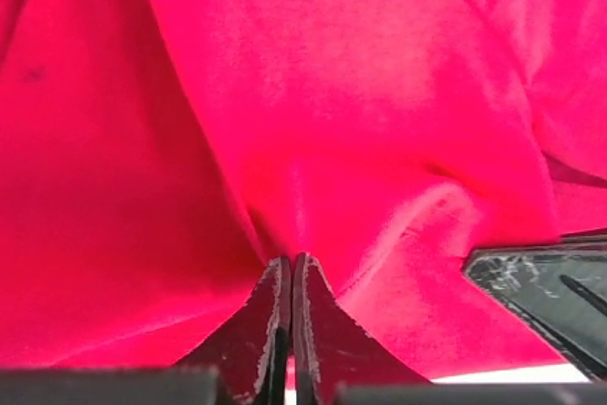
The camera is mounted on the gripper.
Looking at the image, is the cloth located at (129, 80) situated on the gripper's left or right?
I'm going with left.
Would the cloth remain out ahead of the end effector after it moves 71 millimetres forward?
No
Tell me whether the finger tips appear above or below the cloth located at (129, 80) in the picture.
In the picture, the finger tips are below the cloth located at (129, 80).
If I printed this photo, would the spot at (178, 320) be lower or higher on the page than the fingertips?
In the photo, the spot at (178, 320) appears lower than the fingertips.
